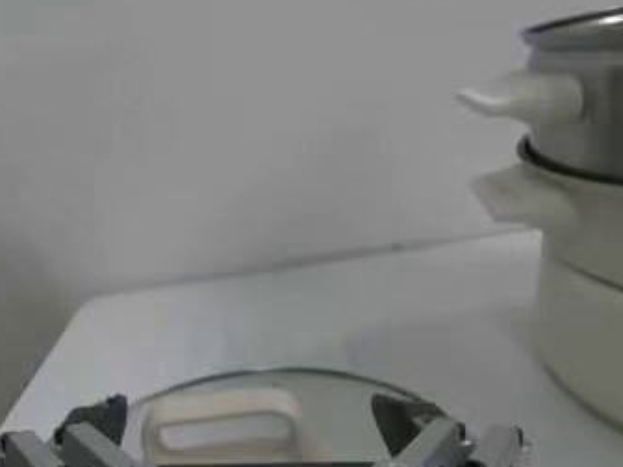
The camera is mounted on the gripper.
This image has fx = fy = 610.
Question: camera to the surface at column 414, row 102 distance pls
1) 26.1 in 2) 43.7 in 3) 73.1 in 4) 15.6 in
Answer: 1) 26.1 in

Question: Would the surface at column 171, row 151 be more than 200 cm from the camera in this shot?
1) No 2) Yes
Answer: 1) No

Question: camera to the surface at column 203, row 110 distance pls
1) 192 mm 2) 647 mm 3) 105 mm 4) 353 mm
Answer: 2) 647 mm

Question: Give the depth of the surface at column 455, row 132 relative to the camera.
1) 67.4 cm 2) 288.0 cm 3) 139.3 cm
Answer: 1) 67.4 cm

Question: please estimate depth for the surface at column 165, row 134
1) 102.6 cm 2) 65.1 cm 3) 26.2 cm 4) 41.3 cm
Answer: 2) 65.1 cm

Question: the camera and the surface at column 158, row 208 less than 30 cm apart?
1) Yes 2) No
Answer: 2) No

